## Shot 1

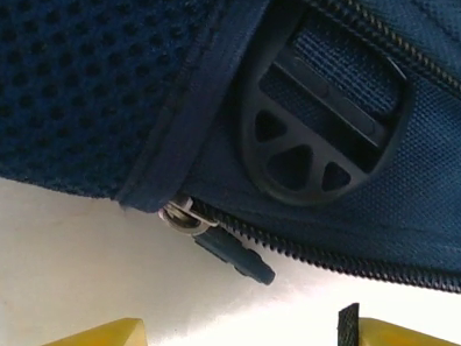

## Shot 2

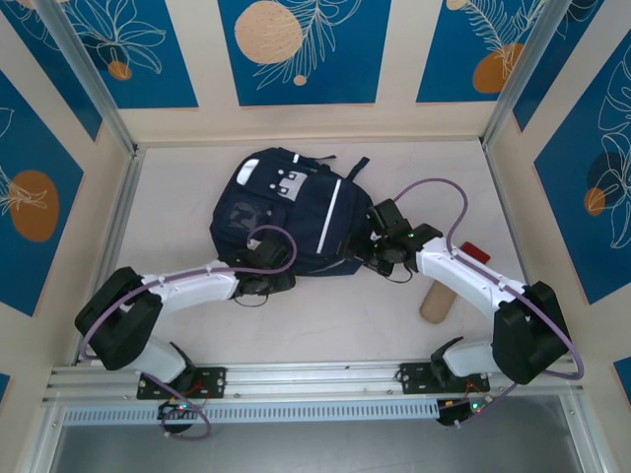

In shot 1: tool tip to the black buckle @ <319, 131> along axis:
8 millimetres
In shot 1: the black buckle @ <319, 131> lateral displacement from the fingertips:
right 13 millimetres
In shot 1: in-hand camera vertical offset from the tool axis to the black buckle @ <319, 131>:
up 42 millimetres
